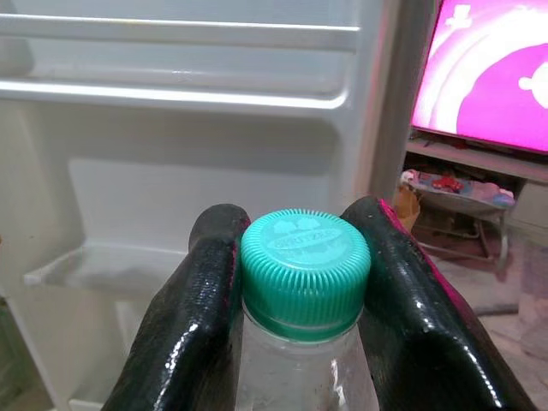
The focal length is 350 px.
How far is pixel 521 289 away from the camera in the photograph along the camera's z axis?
1.345 metres

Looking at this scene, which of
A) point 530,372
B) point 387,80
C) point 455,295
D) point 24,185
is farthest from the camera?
point 530,372

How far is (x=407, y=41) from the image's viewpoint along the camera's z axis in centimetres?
24.9

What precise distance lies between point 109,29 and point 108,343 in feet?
1.479

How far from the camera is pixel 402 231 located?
7.9cm

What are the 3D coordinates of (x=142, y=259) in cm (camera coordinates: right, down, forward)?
(-15.2, 6.7, 40.3)

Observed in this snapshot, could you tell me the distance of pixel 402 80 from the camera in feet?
0.867

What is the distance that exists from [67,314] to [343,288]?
488mm

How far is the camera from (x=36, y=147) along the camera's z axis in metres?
0.367

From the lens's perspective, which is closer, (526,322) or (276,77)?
(276,77)

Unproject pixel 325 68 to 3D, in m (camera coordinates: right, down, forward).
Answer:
(0.039, -0.099, 0.260)

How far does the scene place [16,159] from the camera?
35.4 cm

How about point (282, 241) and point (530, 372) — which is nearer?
point (282, 241)

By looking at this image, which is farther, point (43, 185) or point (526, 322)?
point (526, 322)

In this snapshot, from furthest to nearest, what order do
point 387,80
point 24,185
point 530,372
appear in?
point 530,372 → point 24,185 → point 387,80

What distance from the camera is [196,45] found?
0.882 ft

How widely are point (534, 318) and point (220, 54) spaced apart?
144.2cm

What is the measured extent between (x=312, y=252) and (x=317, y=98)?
0.211 metres

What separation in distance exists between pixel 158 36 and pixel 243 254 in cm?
22.7

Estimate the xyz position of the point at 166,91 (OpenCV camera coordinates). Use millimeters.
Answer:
(-86, -88, 279)

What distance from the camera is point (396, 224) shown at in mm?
82

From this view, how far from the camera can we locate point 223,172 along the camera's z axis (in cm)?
35.2

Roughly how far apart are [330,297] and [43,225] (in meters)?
0.421
